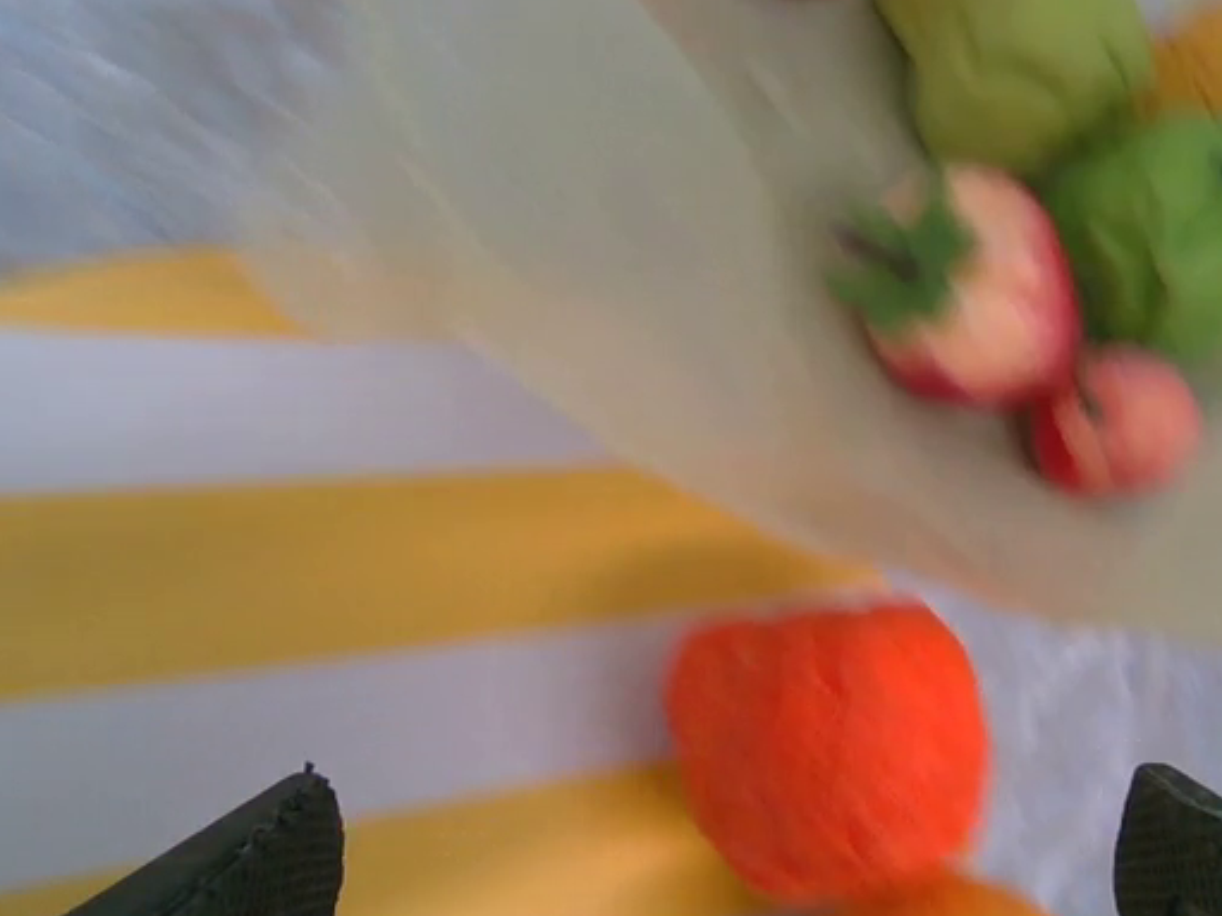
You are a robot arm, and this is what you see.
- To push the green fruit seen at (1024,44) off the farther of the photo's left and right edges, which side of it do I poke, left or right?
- Right.
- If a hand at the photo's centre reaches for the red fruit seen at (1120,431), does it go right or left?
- Right.
